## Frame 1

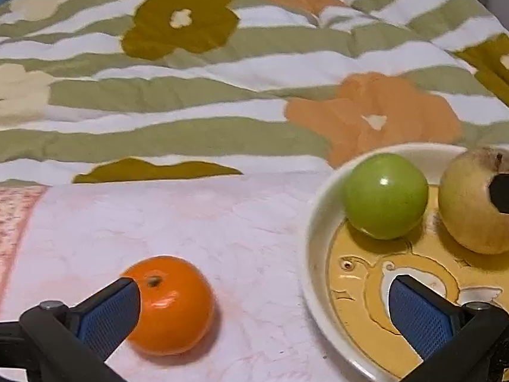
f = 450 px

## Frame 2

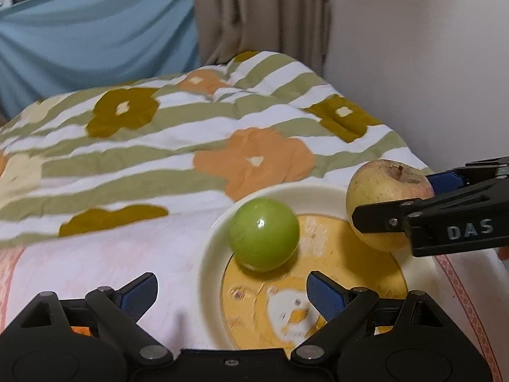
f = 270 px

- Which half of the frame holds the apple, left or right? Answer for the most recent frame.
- Right.
